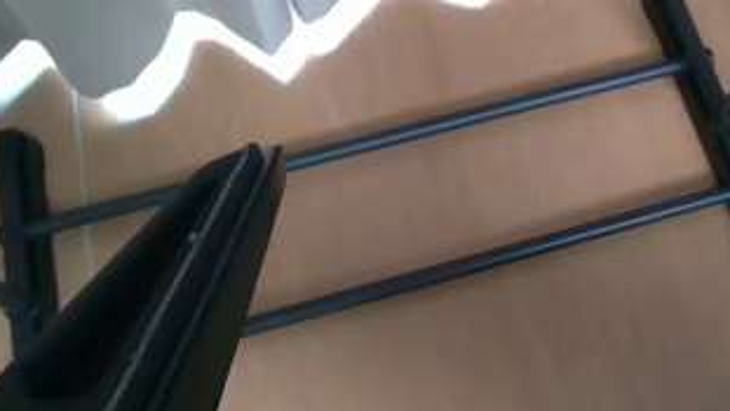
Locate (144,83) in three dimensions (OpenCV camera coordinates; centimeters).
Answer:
(-24.7, -14.1, 94.0)

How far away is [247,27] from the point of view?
0.866 m

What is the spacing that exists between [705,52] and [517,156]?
24.9 cm

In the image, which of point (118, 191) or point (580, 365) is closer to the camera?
point (580, 365)

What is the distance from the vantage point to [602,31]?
891 millimetres

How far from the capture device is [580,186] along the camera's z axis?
82.4cm

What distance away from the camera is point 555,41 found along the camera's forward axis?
2.932ft

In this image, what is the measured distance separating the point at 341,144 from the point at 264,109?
0.105 m

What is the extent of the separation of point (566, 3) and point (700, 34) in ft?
0.545

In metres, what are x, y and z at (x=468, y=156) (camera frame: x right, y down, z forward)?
(0.116, -0.056, 0.855)

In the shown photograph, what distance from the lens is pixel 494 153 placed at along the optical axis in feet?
2.792

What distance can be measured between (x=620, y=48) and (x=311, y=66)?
1.201 ft

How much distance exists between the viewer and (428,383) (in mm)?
770

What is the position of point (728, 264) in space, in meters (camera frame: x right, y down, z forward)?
(0.384, 0.062, 0.767)

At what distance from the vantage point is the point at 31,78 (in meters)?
0.952

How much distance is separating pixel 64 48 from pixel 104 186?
153 millimetres

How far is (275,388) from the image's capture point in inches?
31.13

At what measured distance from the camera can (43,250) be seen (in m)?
0.867

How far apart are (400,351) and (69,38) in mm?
456

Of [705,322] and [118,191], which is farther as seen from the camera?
[118,191]
